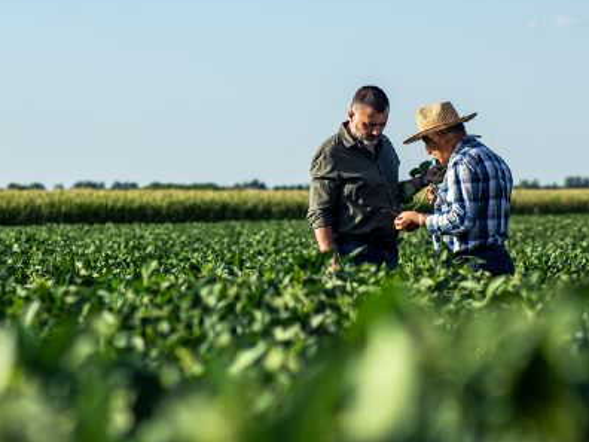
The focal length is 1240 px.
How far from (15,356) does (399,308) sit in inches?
24.8

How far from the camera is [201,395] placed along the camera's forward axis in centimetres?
185

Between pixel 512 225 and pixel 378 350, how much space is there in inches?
1619

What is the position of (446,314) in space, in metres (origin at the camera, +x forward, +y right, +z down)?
(5.13, 0.61, 0.38)

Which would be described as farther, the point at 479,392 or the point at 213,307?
the point at 213,307

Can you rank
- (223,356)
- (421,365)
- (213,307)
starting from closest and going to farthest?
1. (421,365)
2. (223,356)
3. (213,307)

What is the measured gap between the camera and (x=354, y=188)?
8.94m

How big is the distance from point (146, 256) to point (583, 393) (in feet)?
57.9

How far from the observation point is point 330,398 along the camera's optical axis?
149 centimetres

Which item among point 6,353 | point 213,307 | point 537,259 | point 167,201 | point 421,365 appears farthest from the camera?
point 167,201

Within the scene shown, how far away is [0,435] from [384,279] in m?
4.48

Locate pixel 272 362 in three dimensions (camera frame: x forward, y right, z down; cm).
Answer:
(312, -5, 35)

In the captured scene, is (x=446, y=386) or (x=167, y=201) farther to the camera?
(x=167, y=201)

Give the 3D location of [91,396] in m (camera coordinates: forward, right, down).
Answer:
(1.93, -0.32, 0.28)

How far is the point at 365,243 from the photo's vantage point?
915 cm

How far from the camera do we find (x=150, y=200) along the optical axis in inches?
2073

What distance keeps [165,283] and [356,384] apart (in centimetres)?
392

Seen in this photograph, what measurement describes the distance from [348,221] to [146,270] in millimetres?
3350

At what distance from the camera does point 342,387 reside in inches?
64.5

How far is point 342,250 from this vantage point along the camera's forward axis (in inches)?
362

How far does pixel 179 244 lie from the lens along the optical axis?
24131mm

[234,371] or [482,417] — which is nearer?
[482,417]

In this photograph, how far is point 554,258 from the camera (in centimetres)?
1689
